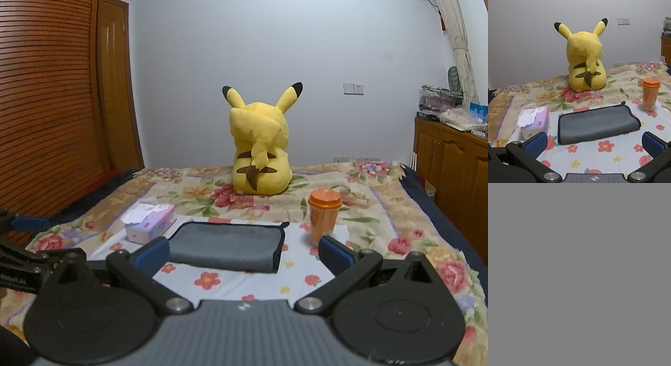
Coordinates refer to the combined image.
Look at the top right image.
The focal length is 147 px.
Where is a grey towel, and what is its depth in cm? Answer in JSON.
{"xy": [596, 123], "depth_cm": 54.3}
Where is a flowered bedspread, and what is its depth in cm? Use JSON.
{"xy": [606, 159], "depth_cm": 40.2}
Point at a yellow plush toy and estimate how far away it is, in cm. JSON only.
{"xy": [586, 57], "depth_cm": 78.6}
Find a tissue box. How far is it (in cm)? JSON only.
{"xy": [536, 121], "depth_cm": 49.8}
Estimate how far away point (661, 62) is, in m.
1.170
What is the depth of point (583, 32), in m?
0.815
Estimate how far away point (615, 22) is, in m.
1.668
